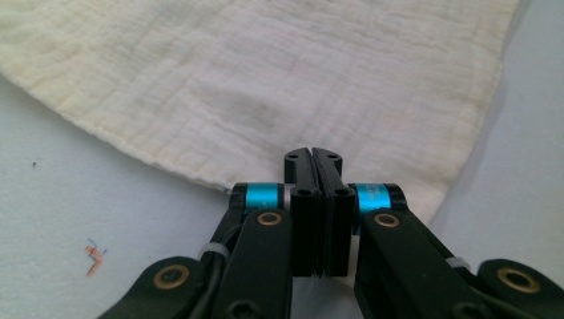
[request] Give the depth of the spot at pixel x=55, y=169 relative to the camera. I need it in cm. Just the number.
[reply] 12.3
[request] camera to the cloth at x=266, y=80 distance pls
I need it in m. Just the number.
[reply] 0.129
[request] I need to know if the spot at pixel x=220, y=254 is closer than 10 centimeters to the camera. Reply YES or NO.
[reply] YES.
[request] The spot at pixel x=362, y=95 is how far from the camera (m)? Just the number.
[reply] 0.126
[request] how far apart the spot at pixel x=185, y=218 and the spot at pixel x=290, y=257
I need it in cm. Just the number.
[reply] 6.6
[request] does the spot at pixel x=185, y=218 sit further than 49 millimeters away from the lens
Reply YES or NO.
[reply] YES.
